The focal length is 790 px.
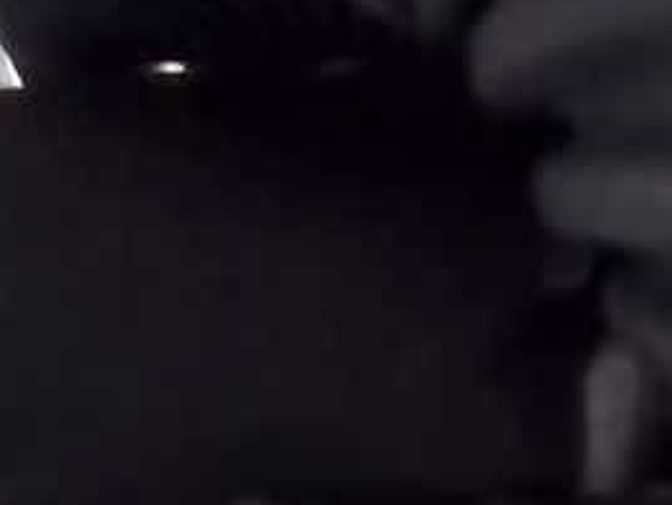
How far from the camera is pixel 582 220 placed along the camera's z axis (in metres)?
0.06

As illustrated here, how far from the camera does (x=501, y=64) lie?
59 mm

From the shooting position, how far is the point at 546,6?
0.06 metres

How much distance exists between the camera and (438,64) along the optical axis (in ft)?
0.33

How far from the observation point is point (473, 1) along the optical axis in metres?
0.06

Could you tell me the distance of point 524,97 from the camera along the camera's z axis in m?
0.06
